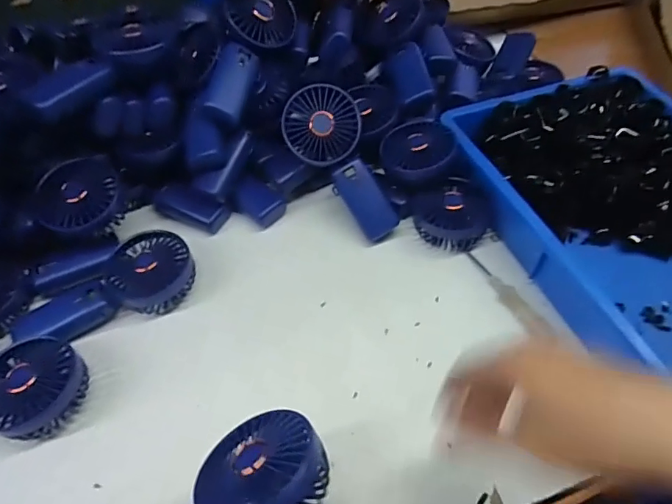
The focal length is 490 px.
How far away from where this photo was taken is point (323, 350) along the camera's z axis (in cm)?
48.6

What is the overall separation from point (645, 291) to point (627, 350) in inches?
6.39

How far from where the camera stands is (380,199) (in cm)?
55.8

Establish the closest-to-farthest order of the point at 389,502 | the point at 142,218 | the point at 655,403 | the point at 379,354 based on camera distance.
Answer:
1. the point at 655,403
2. the point at 389,502
3. the point at 379,354
4. the point at 142,218

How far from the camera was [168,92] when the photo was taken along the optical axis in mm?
544

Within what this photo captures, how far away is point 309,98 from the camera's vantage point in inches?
21.36

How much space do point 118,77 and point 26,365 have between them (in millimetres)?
297

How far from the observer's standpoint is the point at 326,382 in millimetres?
465

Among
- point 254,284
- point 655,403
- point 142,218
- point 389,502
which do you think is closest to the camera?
point 655,403

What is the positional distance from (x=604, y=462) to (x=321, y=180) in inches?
17.58

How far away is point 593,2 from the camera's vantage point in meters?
0.859

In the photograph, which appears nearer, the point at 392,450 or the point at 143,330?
the point at 392,450

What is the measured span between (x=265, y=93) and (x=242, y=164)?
8.9 centimetres

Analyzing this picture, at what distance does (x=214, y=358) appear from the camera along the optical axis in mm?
476

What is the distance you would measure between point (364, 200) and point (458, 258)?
0.416 feet

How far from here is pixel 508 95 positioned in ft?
2.026

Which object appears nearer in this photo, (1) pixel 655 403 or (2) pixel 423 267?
(1) pixel 655 403

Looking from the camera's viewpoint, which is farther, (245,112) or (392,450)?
(245,112)

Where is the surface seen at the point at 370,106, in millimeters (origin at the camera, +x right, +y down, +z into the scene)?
(43, -183, 611)

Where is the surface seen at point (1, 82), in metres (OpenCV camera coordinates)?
(-0.333, -0.168, 0.484)

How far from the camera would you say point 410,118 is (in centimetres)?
60.6

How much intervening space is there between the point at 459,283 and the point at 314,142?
22.5 cm

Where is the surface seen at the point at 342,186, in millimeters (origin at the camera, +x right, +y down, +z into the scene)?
(8, -75, 556)
